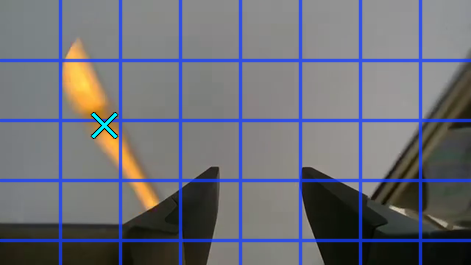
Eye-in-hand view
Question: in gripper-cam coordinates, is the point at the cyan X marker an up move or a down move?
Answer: Up

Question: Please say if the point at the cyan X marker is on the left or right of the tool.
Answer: Left

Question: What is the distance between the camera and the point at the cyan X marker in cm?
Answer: 13.3 centimeters

